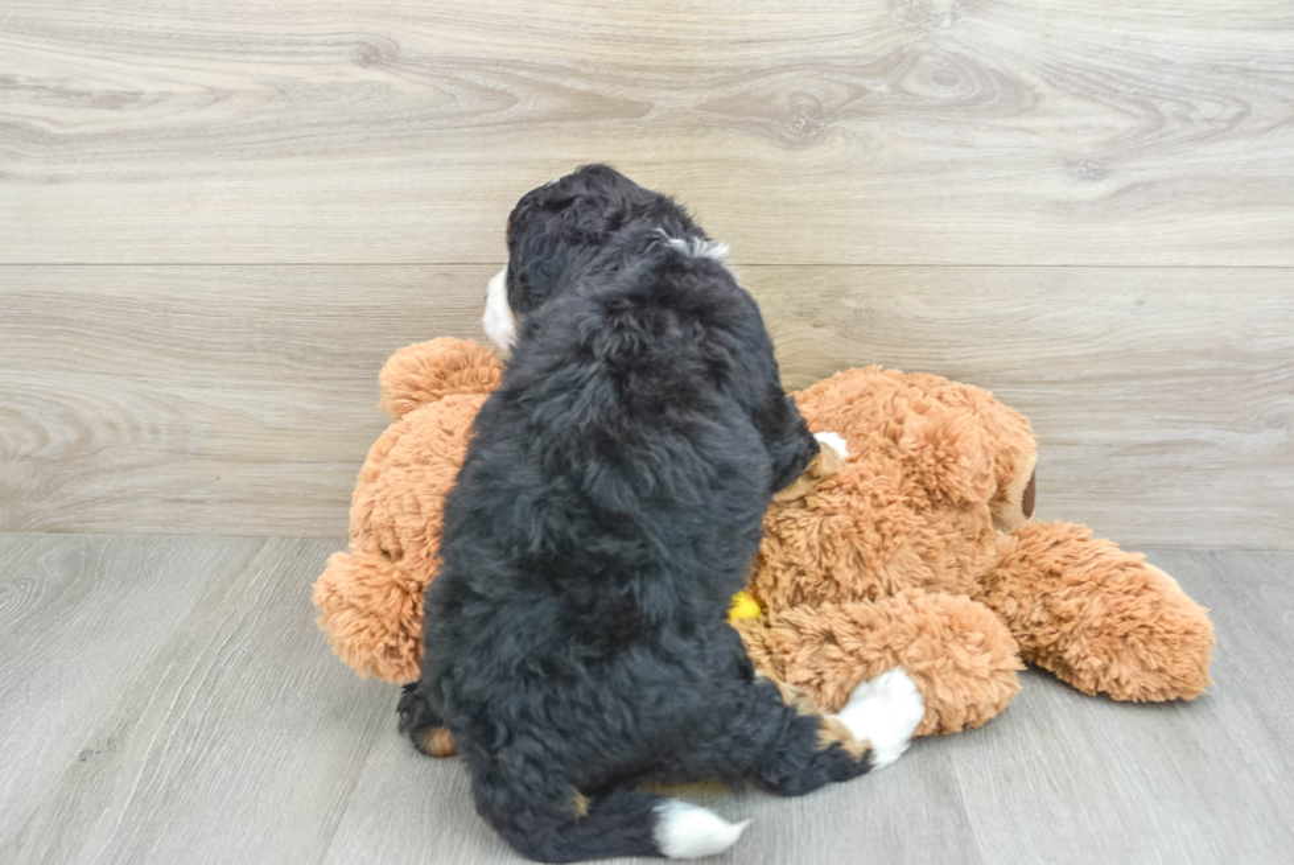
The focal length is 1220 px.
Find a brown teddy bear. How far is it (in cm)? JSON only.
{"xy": [823, 550], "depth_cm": 63.7}
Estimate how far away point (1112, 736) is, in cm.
62.8
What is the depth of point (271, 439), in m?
0.823
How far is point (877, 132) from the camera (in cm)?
71.4
